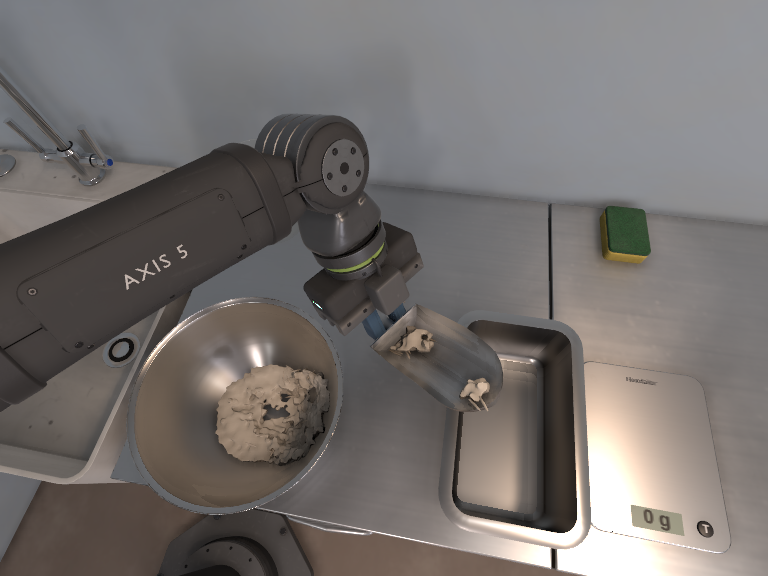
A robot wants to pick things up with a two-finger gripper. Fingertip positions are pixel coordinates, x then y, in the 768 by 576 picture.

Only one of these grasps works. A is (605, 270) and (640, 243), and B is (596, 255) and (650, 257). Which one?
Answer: B

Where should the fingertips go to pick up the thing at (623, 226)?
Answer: [[595, 252], [651, 259]]

